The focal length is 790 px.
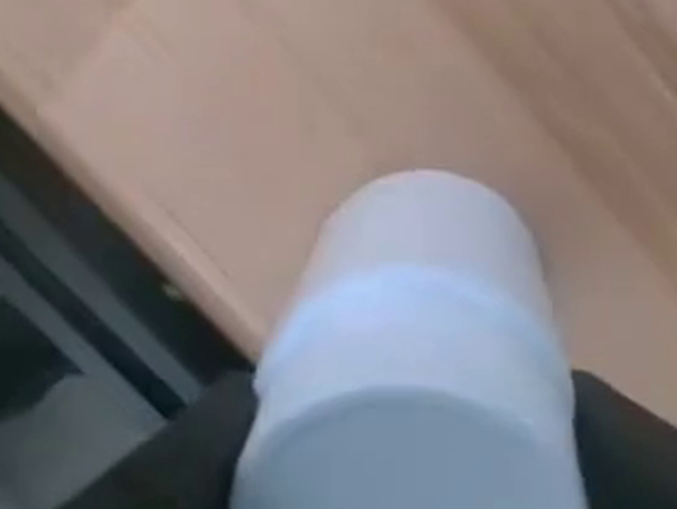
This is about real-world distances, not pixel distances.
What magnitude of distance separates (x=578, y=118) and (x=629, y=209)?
18 mm

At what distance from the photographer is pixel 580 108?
0.421 feet

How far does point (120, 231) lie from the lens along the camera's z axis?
15.4 centimetres

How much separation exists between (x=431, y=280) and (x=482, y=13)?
56 millimetres

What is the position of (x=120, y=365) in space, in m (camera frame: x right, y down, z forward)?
(-0.044, 0.023, 0.160)

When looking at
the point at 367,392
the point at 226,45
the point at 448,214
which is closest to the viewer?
the point at 367,392

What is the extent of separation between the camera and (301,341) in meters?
0.09

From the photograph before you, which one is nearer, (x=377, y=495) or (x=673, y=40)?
(x=377, y=495)

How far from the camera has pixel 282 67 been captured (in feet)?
0.44

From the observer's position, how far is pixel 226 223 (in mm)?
148

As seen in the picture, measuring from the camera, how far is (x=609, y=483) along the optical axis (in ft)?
0.24

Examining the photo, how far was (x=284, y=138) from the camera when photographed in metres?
0.14

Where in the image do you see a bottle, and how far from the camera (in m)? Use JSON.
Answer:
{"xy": [416, 419], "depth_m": 0.073}

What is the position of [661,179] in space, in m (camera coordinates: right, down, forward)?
(0.053, -0.012, 0.130)

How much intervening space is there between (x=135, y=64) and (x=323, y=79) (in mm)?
34

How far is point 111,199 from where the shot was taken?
151 mm

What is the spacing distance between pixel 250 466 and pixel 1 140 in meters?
0.10

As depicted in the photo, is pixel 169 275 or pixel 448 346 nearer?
pixel 448 346
